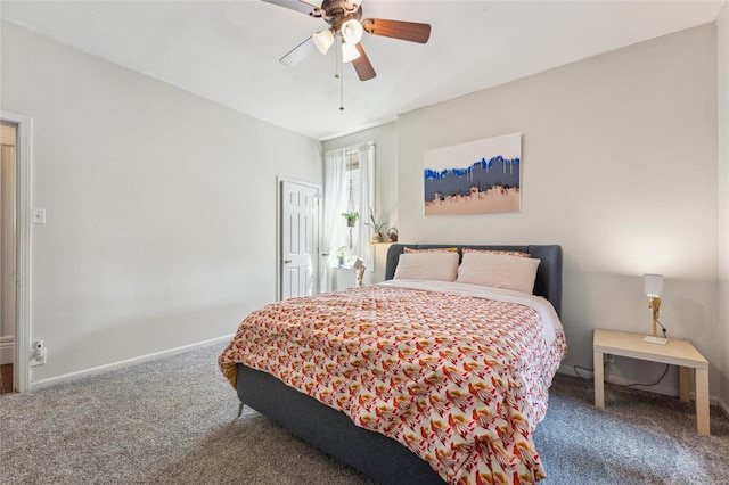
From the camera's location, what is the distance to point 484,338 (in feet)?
4.48

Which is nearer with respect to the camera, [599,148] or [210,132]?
[599,148]

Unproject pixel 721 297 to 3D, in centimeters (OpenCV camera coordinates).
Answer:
(255, 39, 220)

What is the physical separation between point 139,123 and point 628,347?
4.53m

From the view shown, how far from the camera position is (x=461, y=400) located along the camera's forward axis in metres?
1.15

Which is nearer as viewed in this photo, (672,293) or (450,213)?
(672,293)

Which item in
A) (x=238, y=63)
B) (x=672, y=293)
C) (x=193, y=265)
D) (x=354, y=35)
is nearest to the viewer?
(x=354, y=35)

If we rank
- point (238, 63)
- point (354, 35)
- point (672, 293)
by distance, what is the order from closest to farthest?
1. point (354, 35)
2. point (672, 293)
3. point (238, 63)

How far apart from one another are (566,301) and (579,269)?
313 mm

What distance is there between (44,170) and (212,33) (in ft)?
5.69

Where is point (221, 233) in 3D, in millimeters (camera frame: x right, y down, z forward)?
(-1711, -102, 3699)

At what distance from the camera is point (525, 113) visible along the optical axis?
10.1 feet

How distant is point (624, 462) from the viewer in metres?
1.62

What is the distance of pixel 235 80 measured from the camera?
315 centimetres

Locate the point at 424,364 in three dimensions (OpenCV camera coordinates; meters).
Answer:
(0.24, 0.49, 1.24)

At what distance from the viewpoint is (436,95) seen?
3.44 meters

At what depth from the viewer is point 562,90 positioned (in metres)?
2.87

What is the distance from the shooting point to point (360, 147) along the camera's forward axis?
14.7 feet

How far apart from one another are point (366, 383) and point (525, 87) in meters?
3.17

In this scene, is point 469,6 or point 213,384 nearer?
point 469,6

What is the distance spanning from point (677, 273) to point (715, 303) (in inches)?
11.2

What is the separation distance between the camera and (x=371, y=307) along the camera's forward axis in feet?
6.39

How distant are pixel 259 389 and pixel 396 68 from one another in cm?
290
